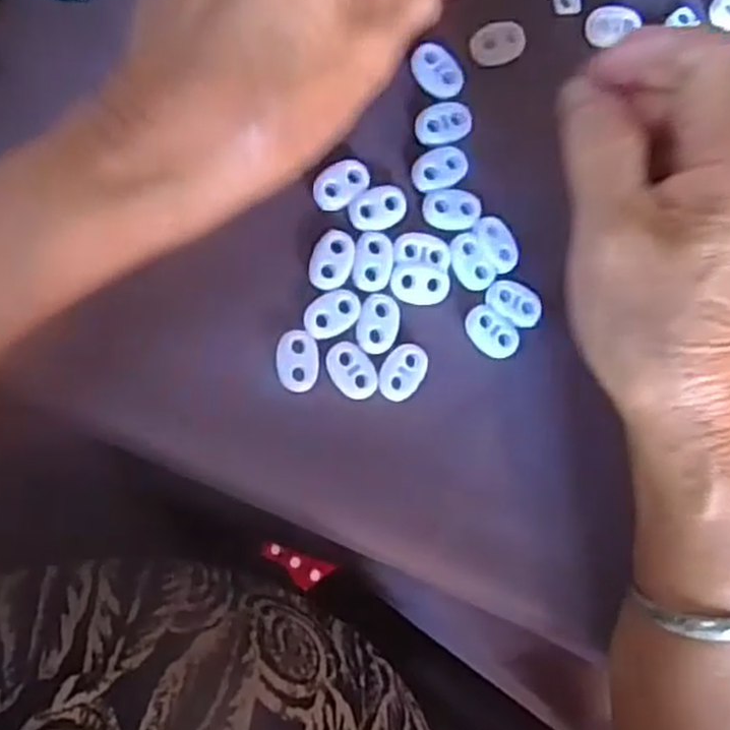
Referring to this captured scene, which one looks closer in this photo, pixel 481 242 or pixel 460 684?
pixel 481 242

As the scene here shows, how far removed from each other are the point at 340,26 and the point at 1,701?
0.244 metres

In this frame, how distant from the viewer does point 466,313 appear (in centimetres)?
31.3

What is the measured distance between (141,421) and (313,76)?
14.0 cm

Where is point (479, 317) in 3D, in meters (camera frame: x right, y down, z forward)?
(0.043, -0.018, 0.313)

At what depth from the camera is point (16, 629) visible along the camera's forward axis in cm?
28.9

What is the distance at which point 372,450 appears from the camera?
0.299 meters

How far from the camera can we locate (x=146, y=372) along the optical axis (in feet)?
0.944

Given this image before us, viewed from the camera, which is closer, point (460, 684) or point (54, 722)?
point (54, 722)

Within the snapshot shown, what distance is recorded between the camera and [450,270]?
31.2 cm

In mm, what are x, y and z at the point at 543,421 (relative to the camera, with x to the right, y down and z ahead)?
(67, 22, 314)

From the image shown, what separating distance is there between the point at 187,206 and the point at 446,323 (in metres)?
0.129

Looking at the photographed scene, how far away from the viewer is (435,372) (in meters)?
0.308

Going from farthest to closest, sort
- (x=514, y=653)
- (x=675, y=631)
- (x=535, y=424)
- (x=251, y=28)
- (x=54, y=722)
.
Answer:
1. (x=514, y=653)
2. (x=535, y=424)
3. (x=675, y=631)
4. (x=54, y=722)
5. (x=251, y=28)

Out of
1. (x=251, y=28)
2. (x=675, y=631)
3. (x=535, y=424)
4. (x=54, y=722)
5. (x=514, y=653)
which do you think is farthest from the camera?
(x=514, y=653)

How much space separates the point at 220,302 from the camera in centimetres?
29.4

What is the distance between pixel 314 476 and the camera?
29.5 cm

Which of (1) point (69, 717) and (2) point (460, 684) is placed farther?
(2) point (460, 684)

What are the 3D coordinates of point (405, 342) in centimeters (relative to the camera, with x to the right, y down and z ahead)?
(1.4, -0.8, 30.4)

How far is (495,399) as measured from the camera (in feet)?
1.026

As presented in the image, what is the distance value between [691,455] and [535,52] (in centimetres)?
17.2

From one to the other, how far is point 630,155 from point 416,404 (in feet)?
0.362

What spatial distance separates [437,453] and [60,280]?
0.515ft
